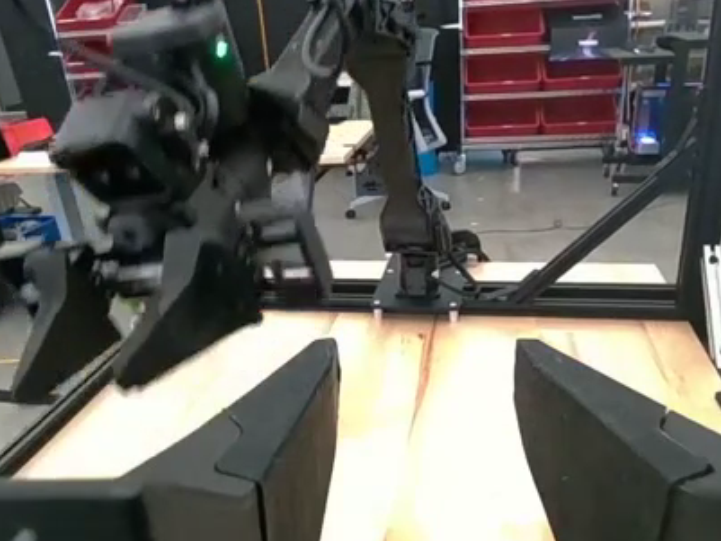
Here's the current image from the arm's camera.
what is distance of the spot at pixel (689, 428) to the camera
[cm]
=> 7.0 cm
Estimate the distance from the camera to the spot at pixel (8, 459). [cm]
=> 59.4 cm
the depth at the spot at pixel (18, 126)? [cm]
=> 258.2 cm
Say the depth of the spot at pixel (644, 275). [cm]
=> 86.8 cm
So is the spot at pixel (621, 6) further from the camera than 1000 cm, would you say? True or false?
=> false
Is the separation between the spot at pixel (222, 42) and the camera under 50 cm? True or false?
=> true
